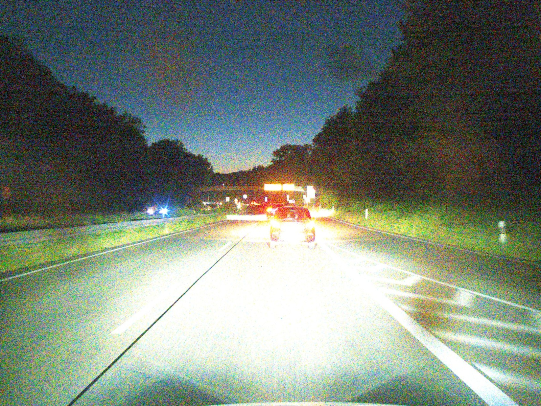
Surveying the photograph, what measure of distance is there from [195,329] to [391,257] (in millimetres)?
10863

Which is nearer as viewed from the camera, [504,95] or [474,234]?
[474,234]

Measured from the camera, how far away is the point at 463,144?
2425 cm

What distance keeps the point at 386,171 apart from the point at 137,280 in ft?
106

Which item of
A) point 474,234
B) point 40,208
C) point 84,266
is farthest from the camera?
point 40,208

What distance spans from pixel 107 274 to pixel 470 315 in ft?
25.3

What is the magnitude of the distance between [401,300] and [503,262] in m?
7.86

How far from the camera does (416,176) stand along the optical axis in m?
38.9

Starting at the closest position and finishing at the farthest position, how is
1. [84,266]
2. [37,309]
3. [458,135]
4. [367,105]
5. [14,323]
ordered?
[14,323] < [37,309] < [84,266] < [458,135] < [367,105]

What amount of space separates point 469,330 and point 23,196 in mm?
56350

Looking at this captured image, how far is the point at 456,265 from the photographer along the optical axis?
1474 centimetres

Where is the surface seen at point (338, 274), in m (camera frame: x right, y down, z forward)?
(1.57, 1.57, 12.47)

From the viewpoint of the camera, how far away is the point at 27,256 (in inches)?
542

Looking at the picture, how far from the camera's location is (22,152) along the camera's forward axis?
5781 centimetres

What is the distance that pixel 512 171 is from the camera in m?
23.4

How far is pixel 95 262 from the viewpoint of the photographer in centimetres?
1460

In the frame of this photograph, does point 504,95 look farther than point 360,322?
Yes

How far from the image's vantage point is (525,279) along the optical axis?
38.8ft

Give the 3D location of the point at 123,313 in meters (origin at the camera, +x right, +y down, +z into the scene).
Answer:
(-2.08, 1.49, 7.78)

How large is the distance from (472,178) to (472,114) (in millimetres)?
5081

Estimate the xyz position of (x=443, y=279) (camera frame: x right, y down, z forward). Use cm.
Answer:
(374, 158, 1170)

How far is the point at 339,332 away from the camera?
672 centimetres

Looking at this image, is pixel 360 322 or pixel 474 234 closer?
pixel 360 322
